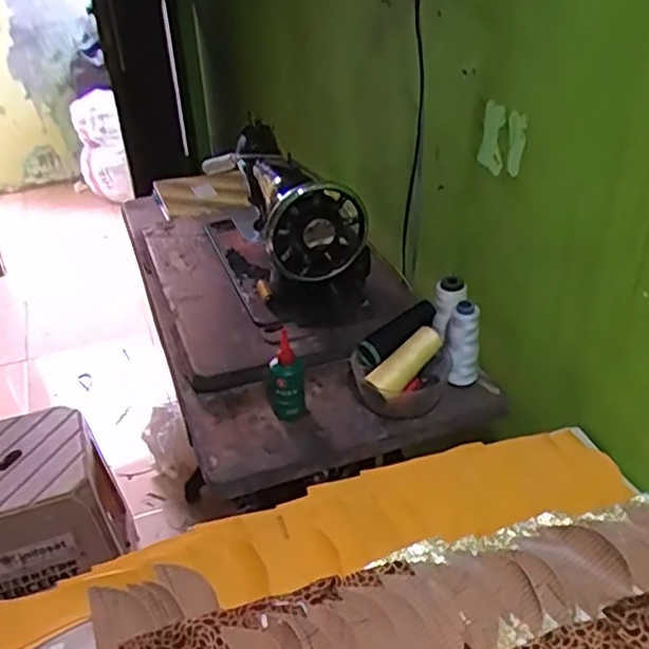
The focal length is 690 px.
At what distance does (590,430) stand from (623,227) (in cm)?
24.0

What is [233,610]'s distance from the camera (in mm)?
630

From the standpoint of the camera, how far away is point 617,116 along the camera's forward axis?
679mm

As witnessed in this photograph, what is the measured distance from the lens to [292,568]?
0.68 metres

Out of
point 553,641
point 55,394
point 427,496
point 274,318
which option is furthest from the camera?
point 55,394

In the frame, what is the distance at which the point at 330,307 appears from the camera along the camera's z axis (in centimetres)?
103.5

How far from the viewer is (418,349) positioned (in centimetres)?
87.6

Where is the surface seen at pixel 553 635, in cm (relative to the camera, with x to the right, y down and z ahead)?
(19.6, 26.7, 59.5)

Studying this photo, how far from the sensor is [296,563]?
26.74 inches

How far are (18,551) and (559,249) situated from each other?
107.7 centimetres

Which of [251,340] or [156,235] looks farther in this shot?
[156,235]

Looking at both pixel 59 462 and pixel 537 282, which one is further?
pixel 59 462

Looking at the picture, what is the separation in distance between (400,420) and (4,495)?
2.698 ft

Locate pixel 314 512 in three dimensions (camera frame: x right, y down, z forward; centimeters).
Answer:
(-1.0, 19.4, 71.7)

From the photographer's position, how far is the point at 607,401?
782mm

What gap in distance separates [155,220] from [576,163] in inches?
34.87

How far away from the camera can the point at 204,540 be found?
69.1 centimetres

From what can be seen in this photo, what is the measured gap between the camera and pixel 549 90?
76.7cm

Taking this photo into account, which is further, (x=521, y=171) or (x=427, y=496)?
(x=521, y=171)

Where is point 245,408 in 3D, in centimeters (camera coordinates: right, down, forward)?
(-10.2, 10.9, 90.3)

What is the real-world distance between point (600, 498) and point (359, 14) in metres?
0.95

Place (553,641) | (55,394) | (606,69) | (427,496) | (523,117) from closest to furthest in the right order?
(553,641) → (606,69) → (427,496) → (523,117) → (55,394)

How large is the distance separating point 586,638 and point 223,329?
2.084ft
